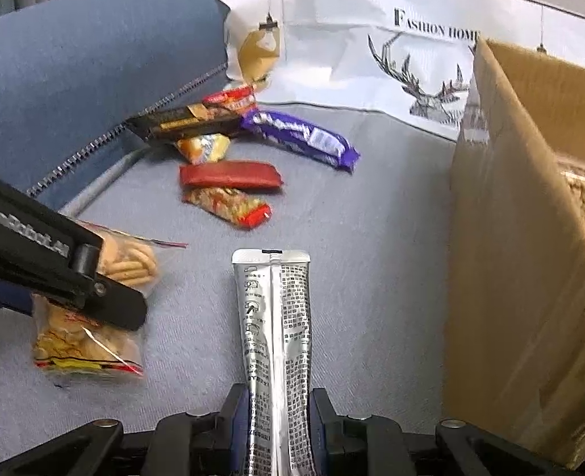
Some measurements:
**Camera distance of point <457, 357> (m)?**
0.189 meters

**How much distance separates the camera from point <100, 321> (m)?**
0.168 meters

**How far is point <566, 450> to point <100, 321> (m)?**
0.175 meters

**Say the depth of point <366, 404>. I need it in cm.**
19.0 centimeters

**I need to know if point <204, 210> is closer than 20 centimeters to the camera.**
no

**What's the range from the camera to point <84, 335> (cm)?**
16.5 centimeters

